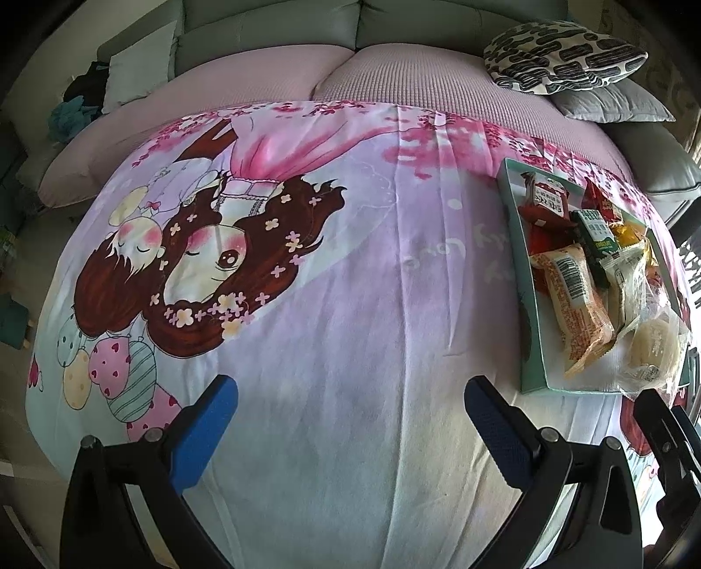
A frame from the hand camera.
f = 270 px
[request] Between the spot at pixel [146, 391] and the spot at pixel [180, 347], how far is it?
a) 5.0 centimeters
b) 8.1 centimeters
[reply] a
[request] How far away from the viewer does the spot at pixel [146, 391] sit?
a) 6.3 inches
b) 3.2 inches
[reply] a
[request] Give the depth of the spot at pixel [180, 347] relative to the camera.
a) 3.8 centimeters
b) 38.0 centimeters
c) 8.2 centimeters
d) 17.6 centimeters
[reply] d
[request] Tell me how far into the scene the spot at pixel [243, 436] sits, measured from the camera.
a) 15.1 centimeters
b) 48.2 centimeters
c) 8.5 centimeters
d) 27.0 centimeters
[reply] a
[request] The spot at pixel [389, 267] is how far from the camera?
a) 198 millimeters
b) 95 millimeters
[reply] a
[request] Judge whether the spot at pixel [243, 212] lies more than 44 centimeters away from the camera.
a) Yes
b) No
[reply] b
